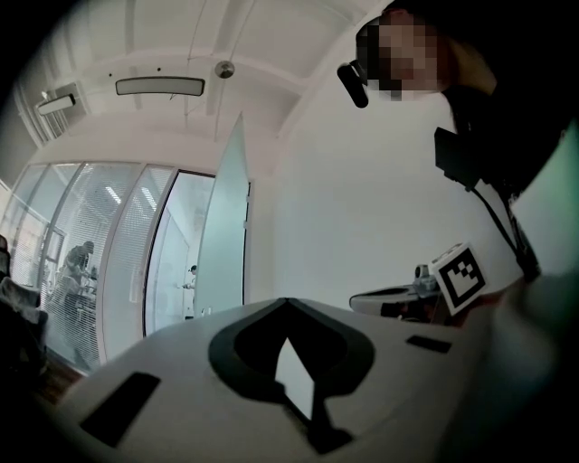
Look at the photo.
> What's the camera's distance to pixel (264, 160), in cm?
187.1 cm.
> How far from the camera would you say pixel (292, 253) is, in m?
1.024 m.
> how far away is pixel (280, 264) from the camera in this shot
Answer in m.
1.186 m.
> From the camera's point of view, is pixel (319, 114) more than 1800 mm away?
No.
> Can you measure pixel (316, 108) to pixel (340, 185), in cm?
99.7 cm.
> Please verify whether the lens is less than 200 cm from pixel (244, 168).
Yes.
